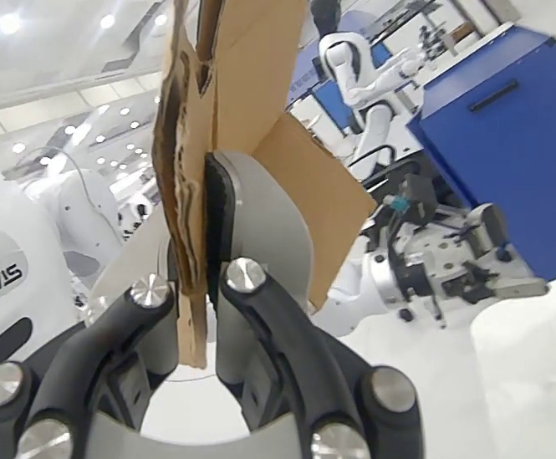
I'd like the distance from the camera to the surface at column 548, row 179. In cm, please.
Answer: 130cm
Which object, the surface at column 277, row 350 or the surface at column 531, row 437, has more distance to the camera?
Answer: The surface at column 531, row 437
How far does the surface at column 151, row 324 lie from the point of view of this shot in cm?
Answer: 8cm
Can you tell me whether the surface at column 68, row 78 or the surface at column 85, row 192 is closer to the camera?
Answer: The surface at column 85, row 192
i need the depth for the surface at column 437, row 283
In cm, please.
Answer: 53cm
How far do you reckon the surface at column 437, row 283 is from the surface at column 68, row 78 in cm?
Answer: 635cm
